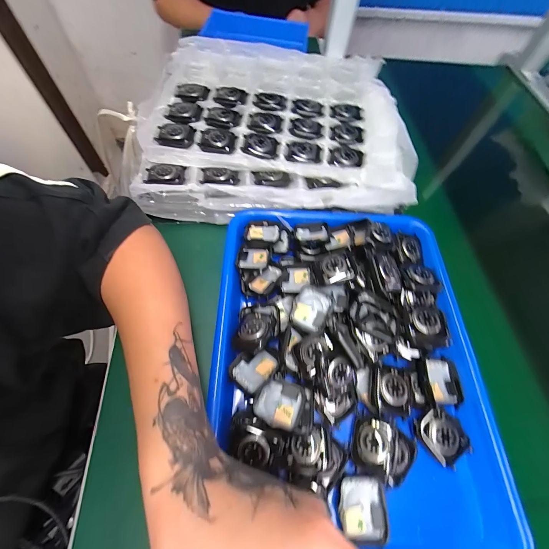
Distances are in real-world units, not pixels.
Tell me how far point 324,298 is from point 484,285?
2.946 ft

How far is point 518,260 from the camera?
0.840 metres

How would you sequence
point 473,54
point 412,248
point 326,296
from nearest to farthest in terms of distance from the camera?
1. point 326,296
2. point 412,248
3. point 473,54

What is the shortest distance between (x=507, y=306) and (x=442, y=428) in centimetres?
86.5

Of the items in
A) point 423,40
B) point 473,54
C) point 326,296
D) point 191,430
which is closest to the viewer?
point 191,430

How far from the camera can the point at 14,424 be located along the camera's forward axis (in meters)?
0.247

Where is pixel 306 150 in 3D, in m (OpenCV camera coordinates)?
(0.041, -0.161, 0.353)

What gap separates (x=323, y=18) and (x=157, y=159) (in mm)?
761

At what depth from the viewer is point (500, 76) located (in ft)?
2.007

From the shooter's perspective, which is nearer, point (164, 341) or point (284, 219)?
point (164, 341)

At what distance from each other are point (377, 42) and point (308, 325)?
3.708 ft

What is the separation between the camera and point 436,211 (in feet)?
2.962

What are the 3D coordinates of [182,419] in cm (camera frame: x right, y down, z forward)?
(-5.4, 8.5, 15.9)

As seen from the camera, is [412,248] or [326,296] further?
[412,248]

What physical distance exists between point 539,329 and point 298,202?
936 millimetres

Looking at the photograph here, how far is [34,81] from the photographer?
0.912m

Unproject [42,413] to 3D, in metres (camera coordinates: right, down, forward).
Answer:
(-0.232, 0.138, 0.271)

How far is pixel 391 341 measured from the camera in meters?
0.252

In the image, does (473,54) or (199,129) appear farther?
(473,54)

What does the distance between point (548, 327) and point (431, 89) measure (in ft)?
2.455

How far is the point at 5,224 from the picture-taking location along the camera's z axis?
18.6 cm

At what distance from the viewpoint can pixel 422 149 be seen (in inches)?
30.74

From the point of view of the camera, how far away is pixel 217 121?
36.3 cm
